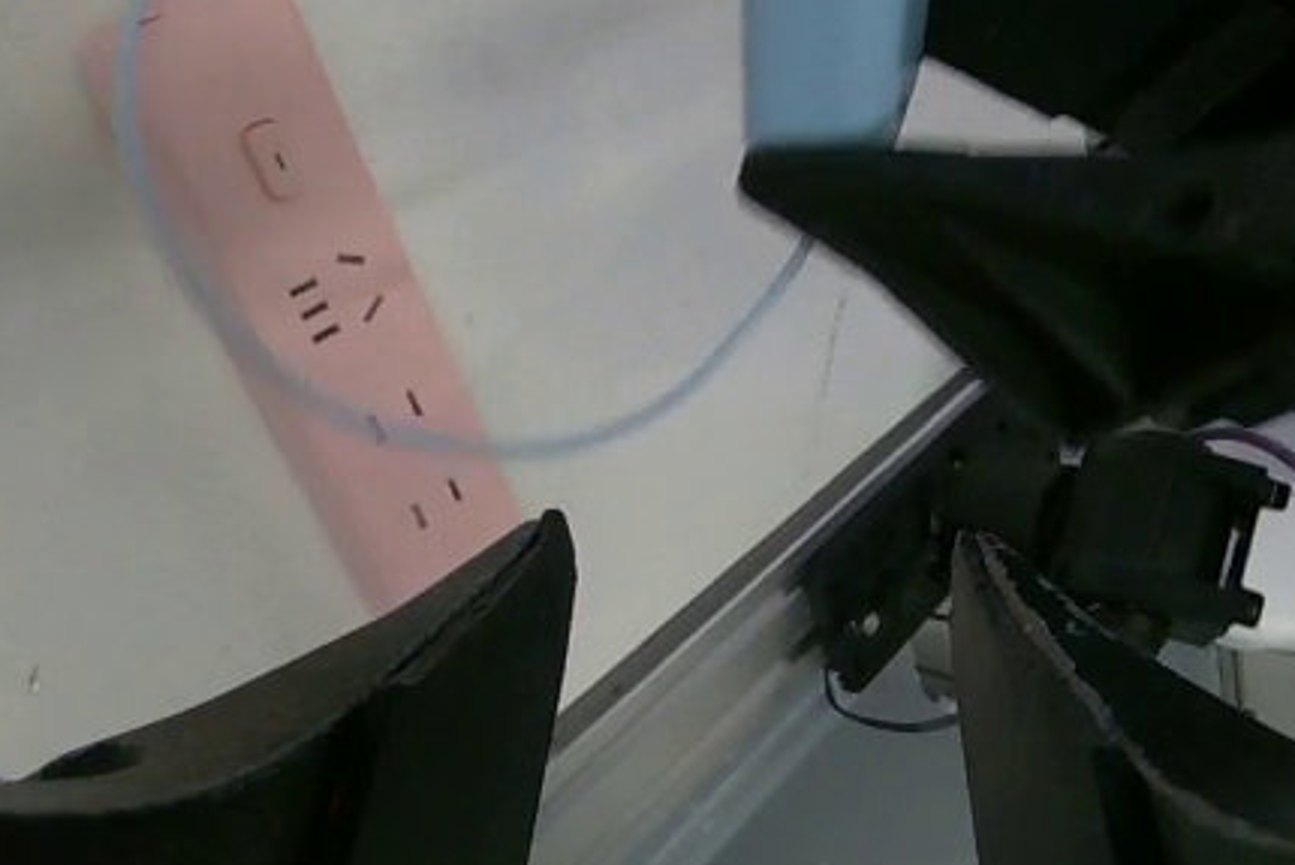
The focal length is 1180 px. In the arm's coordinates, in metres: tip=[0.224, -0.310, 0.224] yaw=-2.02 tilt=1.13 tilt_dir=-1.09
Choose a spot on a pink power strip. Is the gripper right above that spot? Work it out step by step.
Pink power strip: pixel (272, 194)
Spot straight below the gripper: (95, 437)
Error right in the image ~ 0.028 m
Error up in the image ~ 0.058 m
Image right, in the arm's axes = (cos(yaw), sin(yaw)) = (cos(-2.02), sin(-2.02)) = (-0.434, -0.901)
Image up, in the arm's axes = (-sin(yaw), cos(yaw)) = (0.901, -0.434)
Move = error right * image right + error up * image up = 0.028 * (-0.434, -0.901) + 0.058 * (0.901, -0.434) = (0.040, -0.050) m
Target = tip + move = (0.224, -0.310) + (0.040, -0.050) = (0.264, -0.360) m
Distance to move = sqrt(0.040**2 + (-0.050)**2) = 0.064 m
Lined up (within 0.02 m)? 0.064 >= 0.02, so no
